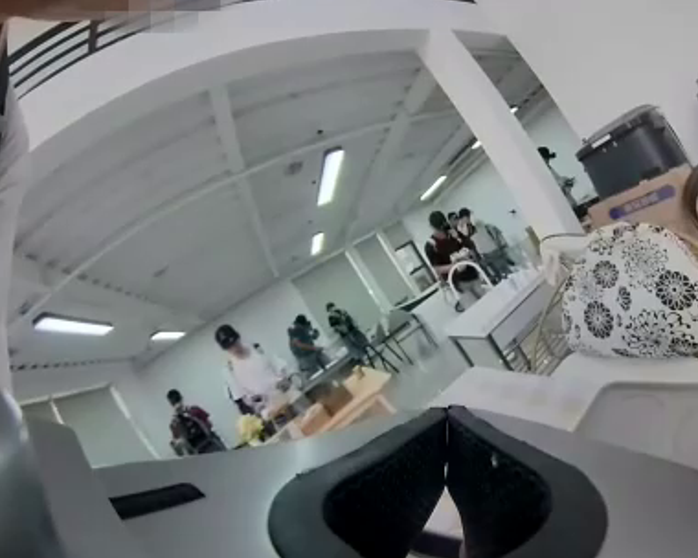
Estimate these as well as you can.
Which object, point 465,323 or point 590,268, has more distance to the camera? -> point 465,323
I want the one farther from the camera, point 357,217 or point 562,52. -> point 357,217
Q: distance between point 520,292 and point 562,52? [m] -> 2.02 m
depth check: point 520,292 vs point 338,144, which is farther -> point 338,144
